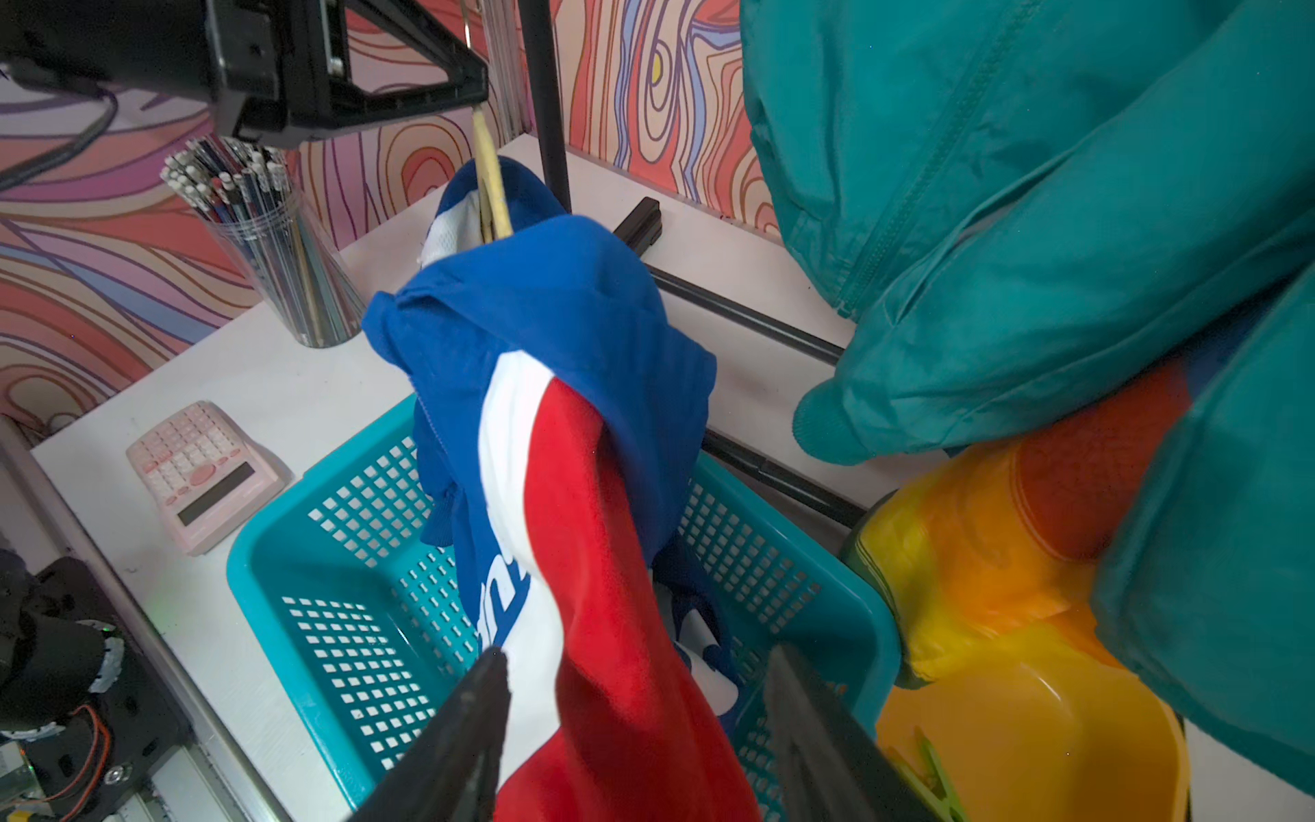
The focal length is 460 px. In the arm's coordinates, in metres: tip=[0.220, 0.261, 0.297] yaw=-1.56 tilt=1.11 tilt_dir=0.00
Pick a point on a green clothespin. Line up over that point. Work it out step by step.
Green clothespin: pixel (944, 784)
Where the gripper would land: (626, 748)
Offset right in the picture ≈ 0.215 m
Offset up in the picture ≈ -0.016 m
Picture right, in the arm's axes = (cos(yaw), sin(yaw)) = (cos(-1.56), sin(-1.56)) = (0.011, -1.000)
Picture up, in the arm's axes = (-sin(yaw), cos(yaw)) = (1.000, 0.011)
Move = offset right * picture right + offset up * picture up = 0.215 * (0.011, -1.000) + (-0.016) * (1.000, 0.011) = (-0.014, -0.215) m
Target = tip + move = (0.220, 0.261) + (-0.014, -0.215) = (0.206, 0.046) m
Distance to move = sqrt((-0.014)^2 + (-0.215)^2) = 0.215 m
Lined up already (within 0.02 m)? 0.215 >= 0.02, so no
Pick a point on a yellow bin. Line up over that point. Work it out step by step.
Yellow bin: pixel (1031, 748)
Where the gripper would land: (626, 748)
Offset right in the picture ≈ 0.288 m
Offset up in the picture ≈ 0.004 m
Picture right, in the arm's axes = (cos(yaw), sin(yaw)) = (cos(-1.56), sin(-1.56)) = (0.011, -1.000)
Picture up, in the arm's axes = (-sin(yaw), cos(yaw)) = (1.000, 0.011)
Move = offset right * picture right + offset up * picture up = 0.288 * (0.011, -1.000) + 0.004 * (1.000, 0.011) = (0.007, -0.288) m
Target = tip + move = (0.220, 0.261) + (0.007, -0.288) = (0.227, -0.027) m
Distance to move = sqrt(0.007^2 + (-0.288)^2) = 0.288 m
Lined up already (within 0.02 m)? 0.288 >= 0.02, so no
